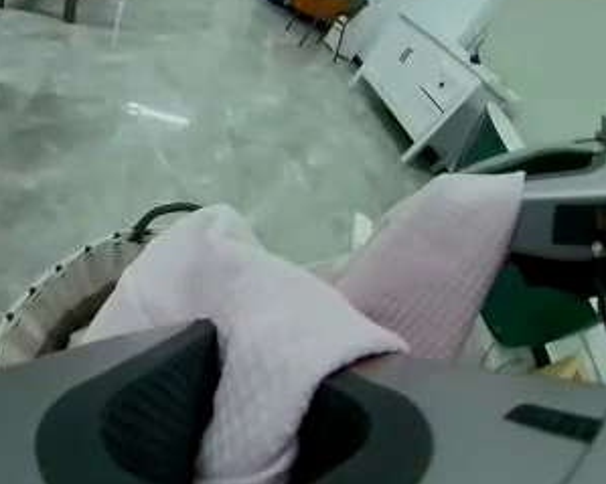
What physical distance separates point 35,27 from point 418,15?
318.1cm

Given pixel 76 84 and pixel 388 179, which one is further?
pixel 388 179

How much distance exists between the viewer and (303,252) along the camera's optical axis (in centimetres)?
113.6

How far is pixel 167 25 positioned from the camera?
147.5 centimetres

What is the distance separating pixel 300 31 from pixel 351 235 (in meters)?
2.74

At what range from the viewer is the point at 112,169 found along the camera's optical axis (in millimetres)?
814

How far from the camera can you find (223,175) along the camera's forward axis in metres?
1.09

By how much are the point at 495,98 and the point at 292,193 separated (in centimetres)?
165.2

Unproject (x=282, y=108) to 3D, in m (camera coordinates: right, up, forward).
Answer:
(-0.094, 0.753, 1.634)

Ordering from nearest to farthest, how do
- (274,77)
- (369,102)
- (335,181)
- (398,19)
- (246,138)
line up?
(246,138)
(335,181)
(274,77)
(398,19)
(369,102)

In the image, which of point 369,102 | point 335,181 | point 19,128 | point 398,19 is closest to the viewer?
point 19,128

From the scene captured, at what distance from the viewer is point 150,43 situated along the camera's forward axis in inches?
50.38

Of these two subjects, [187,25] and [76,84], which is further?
[187,25]

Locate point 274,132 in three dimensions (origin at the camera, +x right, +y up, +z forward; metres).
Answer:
(-0.127, 0.535, 1.447)

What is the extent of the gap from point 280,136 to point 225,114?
0.30 meters

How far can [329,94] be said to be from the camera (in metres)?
2.17

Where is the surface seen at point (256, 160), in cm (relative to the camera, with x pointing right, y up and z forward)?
(-18.9, 33.8, 124.9)

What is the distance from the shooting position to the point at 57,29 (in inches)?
36.52

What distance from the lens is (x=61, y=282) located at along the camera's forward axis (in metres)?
0.30

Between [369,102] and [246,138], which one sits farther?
[369,102]

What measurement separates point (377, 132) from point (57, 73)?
81.89 inches

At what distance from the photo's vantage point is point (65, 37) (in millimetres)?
936

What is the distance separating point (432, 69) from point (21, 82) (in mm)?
2387
